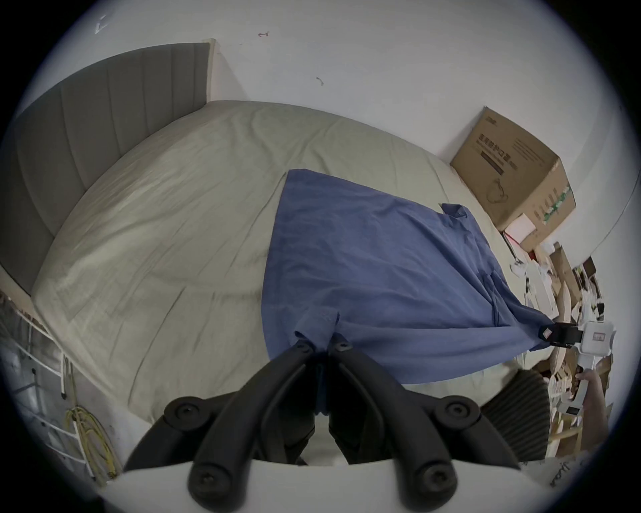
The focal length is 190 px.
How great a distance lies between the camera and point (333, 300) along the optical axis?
0.221 metres

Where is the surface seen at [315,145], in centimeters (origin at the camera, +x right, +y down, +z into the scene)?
(-1.6, -32.5, 49.0)

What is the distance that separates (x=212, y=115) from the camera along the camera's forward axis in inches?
20.95

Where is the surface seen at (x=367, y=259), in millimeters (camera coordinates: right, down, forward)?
(70, 3, 279)

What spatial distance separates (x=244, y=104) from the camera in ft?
2.205

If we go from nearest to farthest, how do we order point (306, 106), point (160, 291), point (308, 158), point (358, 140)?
point (160, 291), point (308, 158), point (358, 140), point (306, 106)

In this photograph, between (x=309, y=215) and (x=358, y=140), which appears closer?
(x=309, y=215)

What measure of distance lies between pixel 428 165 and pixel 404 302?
77.8 cm

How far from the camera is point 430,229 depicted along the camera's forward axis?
0.355m

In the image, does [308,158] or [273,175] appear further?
[308,158]

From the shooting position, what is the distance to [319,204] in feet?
1.090

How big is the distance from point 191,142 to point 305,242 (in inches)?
17.97

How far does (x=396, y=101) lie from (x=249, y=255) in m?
1.065

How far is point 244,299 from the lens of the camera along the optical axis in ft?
0.697

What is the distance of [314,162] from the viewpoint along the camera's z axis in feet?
1.404

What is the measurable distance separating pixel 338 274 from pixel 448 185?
2.371 ft

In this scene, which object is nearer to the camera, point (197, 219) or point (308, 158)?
point (197, 219)

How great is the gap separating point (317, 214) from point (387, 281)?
0.516 feet

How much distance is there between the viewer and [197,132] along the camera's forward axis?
42.5 cm

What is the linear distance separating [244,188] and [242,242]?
124 millimetres

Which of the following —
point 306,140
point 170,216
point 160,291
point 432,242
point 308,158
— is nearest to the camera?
point 160,291

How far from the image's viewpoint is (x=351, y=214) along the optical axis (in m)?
0.332

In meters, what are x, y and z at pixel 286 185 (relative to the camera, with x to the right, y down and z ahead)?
(-0.065, -0.138, 0.345)
